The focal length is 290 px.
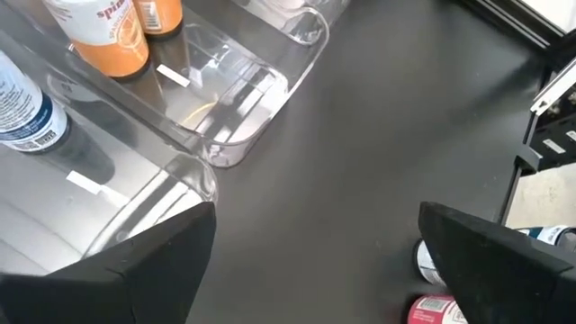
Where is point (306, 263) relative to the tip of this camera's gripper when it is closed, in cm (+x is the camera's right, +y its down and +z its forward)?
(0.7, 8.7, 20.5)

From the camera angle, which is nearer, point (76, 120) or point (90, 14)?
point (90, 14)

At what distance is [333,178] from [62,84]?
307mm

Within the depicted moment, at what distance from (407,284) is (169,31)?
1.325ft

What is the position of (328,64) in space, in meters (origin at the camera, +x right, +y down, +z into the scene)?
(0.050, -0.133, 0.383)

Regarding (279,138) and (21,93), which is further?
(279,138)

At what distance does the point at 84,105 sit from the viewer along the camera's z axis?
297mm

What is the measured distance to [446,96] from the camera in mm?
425

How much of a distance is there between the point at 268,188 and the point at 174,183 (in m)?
0.099

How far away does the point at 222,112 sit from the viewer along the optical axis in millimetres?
332

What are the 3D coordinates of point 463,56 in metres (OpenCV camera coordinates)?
(0.274, -0.173, 0.459)

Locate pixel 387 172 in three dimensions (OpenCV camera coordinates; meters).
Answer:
(0.122, 0.009, 0.365)

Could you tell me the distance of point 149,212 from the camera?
289 mm

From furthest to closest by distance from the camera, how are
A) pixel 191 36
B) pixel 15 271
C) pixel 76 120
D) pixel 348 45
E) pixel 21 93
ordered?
1. pixel 348 45
2. pixel 191 36
3. pixel 76 120
4. pixel 15 271
5. pixel 21 93

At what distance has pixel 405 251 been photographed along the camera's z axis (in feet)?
1.129

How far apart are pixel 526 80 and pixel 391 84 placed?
0.268 m

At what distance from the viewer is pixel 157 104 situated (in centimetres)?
31.6

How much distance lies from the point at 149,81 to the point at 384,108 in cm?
28.9

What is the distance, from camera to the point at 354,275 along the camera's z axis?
323mm

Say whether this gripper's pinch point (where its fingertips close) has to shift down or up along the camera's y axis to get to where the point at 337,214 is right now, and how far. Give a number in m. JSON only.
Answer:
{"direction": "down", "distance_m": 0.038}

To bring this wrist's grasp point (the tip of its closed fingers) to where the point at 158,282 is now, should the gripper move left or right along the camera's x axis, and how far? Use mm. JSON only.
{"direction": "left", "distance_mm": 43}

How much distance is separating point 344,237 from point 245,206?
117 millimetres

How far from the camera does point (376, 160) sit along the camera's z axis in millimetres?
365

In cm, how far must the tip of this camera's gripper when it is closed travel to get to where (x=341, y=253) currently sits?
23.5

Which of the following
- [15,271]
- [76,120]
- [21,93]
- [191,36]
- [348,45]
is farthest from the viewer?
[348,45]

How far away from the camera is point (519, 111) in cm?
45.9
